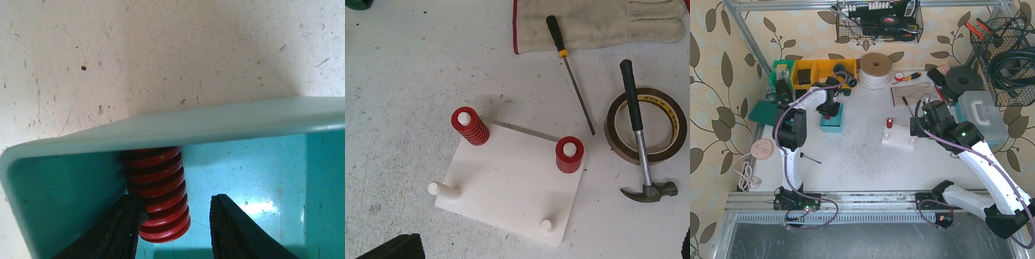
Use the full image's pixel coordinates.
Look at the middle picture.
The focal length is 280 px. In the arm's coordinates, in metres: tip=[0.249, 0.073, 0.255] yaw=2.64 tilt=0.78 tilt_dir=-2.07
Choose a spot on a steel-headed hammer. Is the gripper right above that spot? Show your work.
Steel-headed hammer: at (639, 137)
Going straight down, the gripper lands at: (551, 240)
Offset right in the picture ≈ 0.104 m
Offset up in the picture ≈ 0.113 m
Picture right, in the arm's axes = (cos(yaw), sin(yaw)) = (cos(2.64), sin(2.64)) = (-0.877, 0.481)
Picture up, in the arm's axes = (-sin(yaw), cos(yaw)) = (-0.481, -0.877)
Move = offset right × picture right + offset up × picture up = 0.104 × (-0.877, 0.481) + 0.113 × (-0.481, -0.877) = (-0.146, -0.049) m
New position = tip + move = (0.249, 0.073) + (-0.146, -0.049) = (0.103, 0.024) m
Distance to move = √((-0.146)² + (-0.049)²) = 0.154 m
Lined up (within 0.02 m)? 0.154 ≥ 0.02, so no
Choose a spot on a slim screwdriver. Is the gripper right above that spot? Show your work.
Slim screwdriver: at (557, 35)
Going straight down, the gripper lands at: (551, 240)
Offset right in the picture ≈ 0.010 m
Offset up in the picture ≈ 0.264 m
Picture right, in the arm's axes = (cos(yaw), sin(yaw)) = (cos(2.64), sin(2.64)) = (-0.877, 0.481)
Picture up, in the arm's axes = (-sin(yaw), cos(yaw)) = (-0.481, -0.877)
Move = offset right × picture right + offset up × picture up = 0.010 × (-0.877, 0.481) + 0.264 × (-0.481, -0.877) = (-0.136, -0.227) m
New position = tip + move = (0.249, 0.073) + (-0.136, -0.227) = (0.113, -0.154) m
Distance to move = √((-0.136)² + (-0.227)²) = 0.265 m
Lined up (within 0.02 m)? 0.265 ≥ 0.02, so no
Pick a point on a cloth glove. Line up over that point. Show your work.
Cloth glove: at (603, 12)
Going straight down, the gripper lands at: (551, 240)
Offset right in the picture ≈ 0.078 m
Offset up in the picture ≈ 0.307 m
Picture right, in the arm's axes = (cos(yaw), sin(yaw)) = (cos(2.64), sin(2.64)) = (-0.877, 0.481)
Picture up, in the arm's axes = (-sin(yaw), cos(yaw)) = (-0.481, -0.877)
Move = offset right × picture right + offset up × picture up = 0.078 × (-0.877, 0.481) + 0.307 × (-0.481, -0.877) = (-0.216, -0.232) m
New position = tip + move = (0.249, 0.073) + (-0.216, -0.232) = (0.033, -0.159) m
Distance to move = √((-0.216)² + (-0.232)²) = 0.317 m
Lined up already (within 0.02 m)? 0.317 ≥ 0.02, so no
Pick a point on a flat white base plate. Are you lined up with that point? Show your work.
Flat white base plate: at (512, 186)
Going straight down, the gripper lands at: (551, 240)
Offset right in the picture ≈ -0.047 m
Offset up in the picture ≈ 0.062 m
Picture right, in the arm's axes = (cos(yaw), sin(yaw)) = (cos(2.64), sin(2.64)) = (-0.877, 0.481)
Picture up, in the arm's axes = (-sin(yaw), cos(yaw)) = (-0.481, -0.877)
Move = offset right × picture right + offset up × picture up = -0.047 × (-0.877, 0.481) + 0.062 × (-0.481, -0.877) = (0.011, -0.077) m
New position = tip + move = (0.249, 0.073) + (0.011, -0.077) = (0.260, -0.004) m
Distance to move = √(0.011² + (-0.077)²) = 0.078 m
Lined up (within 0.02 m)? 0.078 ≥ 0.02, so no
